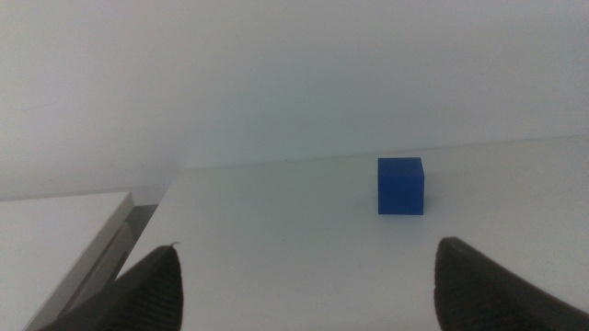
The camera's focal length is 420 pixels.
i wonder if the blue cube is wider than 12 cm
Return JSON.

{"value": false}

